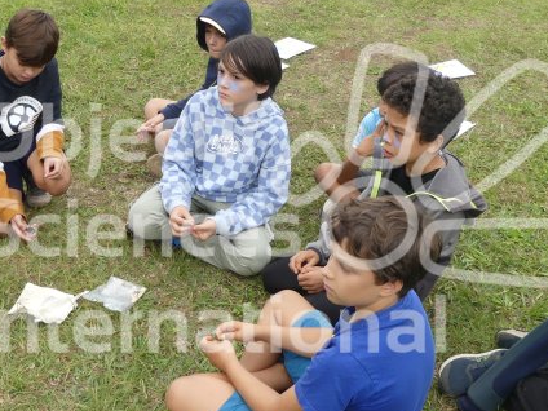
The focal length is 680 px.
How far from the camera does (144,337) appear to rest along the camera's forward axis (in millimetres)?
2757

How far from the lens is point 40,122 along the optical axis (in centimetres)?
337

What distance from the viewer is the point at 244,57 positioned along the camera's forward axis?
2.78 meters

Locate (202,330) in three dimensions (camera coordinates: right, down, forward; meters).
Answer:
(-0.30, 0.52, 2.83)

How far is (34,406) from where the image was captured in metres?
2.44

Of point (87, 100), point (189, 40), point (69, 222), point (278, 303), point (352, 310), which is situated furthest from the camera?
point (189, 40)

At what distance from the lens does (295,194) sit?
3.70 m

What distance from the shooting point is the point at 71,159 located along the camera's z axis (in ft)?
12.7

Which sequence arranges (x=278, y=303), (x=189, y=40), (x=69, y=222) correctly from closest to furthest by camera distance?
(x=278, y=303), (x=69, y=222), (x=189, y=40)

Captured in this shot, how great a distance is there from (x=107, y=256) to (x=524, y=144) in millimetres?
2627

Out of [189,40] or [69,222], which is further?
[189,40]

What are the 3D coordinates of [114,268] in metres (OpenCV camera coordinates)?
(-0.73, 0.29, 3.12)

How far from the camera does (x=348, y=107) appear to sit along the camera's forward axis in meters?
4.58

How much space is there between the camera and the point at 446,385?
2565 mm

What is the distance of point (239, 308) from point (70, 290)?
0.75 meters

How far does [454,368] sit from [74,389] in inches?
56.0

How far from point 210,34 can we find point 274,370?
1888 mm

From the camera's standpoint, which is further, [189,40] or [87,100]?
[189,40]

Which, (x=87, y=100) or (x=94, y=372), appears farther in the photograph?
(x=87, y=100)

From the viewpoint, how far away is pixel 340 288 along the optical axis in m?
1.85

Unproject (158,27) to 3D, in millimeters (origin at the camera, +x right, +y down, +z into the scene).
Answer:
(-949, -1458, 5563)

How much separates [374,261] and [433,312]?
4.27 feet

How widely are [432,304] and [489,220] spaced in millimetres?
789
